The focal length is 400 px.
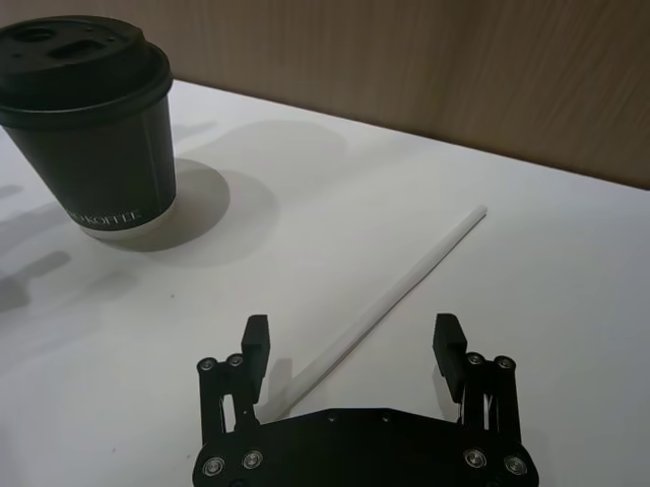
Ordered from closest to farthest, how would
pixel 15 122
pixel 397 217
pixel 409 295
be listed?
pixel 15 122, pixel 409 295, pixel 397 217

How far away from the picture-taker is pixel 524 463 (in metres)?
0.100

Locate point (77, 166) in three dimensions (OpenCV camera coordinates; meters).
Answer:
(-0.127, -0.039, 0.202)

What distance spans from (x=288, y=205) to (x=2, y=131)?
0.807ft

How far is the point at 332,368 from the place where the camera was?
0.210m

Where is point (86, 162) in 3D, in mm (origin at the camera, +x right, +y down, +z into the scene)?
(-121, -41, 200)

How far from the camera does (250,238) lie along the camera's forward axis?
0.867 ft

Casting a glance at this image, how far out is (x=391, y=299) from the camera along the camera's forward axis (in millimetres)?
241

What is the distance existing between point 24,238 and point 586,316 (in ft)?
1.165

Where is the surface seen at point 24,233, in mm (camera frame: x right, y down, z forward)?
(-190, -6, 248)

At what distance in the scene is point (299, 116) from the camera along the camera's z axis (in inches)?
14.95

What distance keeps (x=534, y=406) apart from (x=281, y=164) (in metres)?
0.239

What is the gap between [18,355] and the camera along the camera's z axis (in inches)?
7.74

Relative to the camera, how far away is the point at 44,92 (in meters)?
0.174

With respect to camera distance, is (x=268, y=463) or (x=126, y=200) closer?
(x=268, y=463)

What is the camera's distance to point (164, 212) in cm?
25.5

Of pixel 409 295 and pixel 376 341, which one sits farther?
pixel 409 295

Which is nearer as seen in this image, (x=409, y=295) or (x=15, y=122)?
(x=15, y=122)

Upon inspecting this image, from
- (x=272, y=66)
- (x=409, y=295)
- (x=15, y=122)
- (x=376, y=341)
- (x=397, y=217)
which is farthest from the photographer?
(x=272, y=66)

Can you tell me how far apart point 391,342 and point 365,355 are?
0.018 m

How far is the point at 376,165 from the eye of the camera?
33.3cm

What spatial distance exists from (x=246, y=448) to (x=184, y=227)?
0.187 m

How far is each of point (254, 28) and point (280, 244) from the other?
0.208 meters
